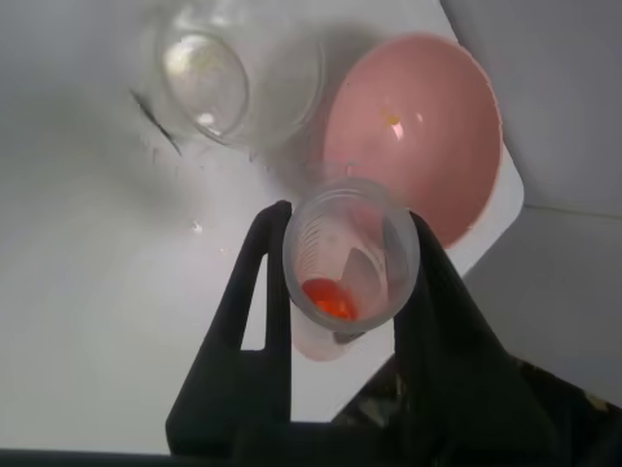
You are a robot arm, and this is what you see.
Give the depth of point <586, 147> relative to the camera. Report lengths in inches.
14.0
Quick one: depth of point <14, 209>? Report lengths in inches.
9.8
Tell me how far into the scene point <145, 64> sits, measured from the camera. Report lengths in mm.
266
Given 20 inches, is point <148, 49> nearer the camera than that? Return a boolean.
True
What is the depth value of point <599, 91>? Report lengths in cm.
31.2
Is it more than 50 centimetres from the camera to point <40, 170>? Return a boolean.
False
